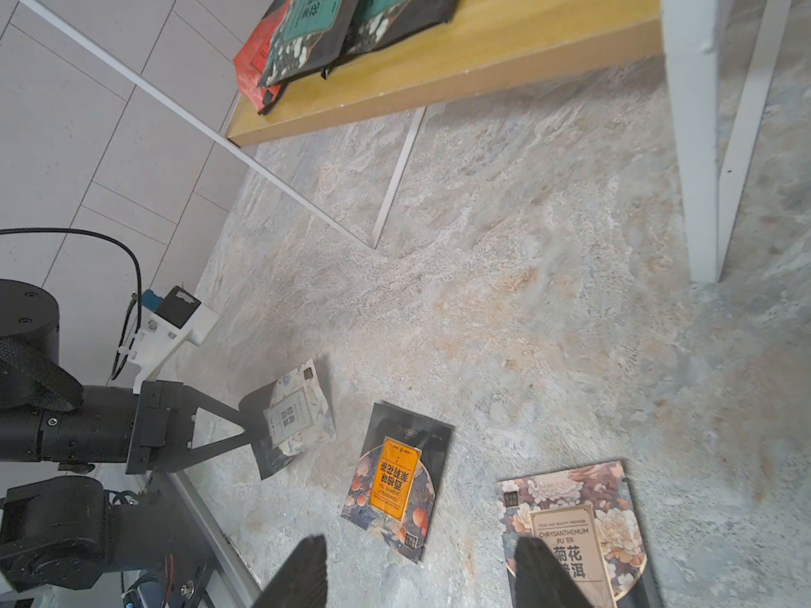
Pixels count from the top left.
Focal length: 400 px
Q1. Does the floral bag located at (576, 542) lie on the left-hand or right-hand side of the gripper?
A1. right

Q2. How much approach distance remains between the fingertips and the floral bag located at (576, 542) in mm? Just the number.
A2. 87

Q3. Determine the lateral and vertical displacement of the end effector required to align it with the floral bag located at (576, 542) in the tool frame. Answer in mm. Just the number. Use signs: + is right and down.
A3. 87, 111

